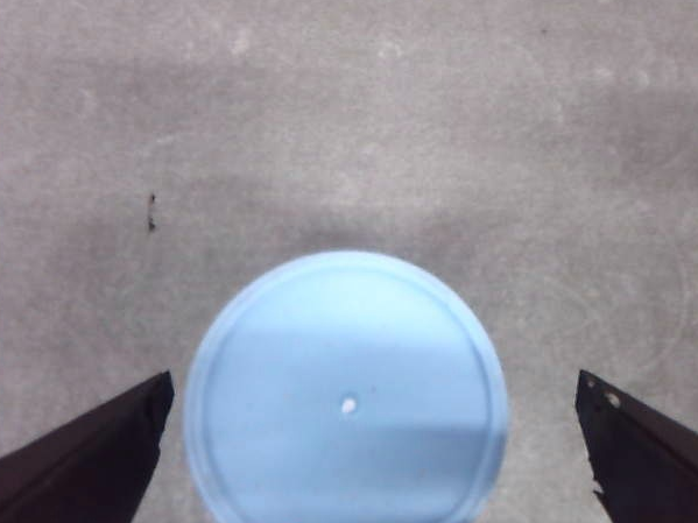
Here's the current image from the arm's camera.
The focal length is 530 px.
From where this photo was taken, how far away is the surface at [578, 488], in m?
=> 0.194 m
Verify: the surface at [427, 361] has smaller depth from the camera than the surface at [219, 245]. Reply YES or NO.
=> YES
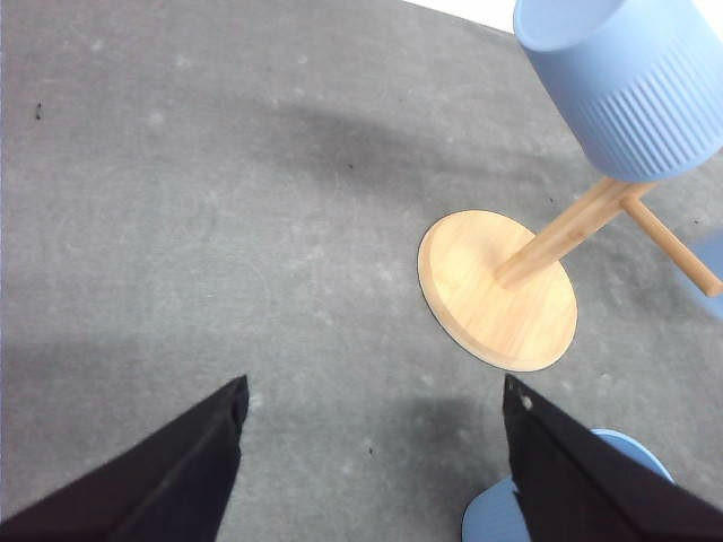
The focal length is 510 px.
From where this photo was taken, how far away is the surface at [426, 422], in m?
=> 0.358 m
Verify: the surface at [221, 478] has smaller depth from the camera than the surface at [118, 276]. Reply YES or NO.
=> YES
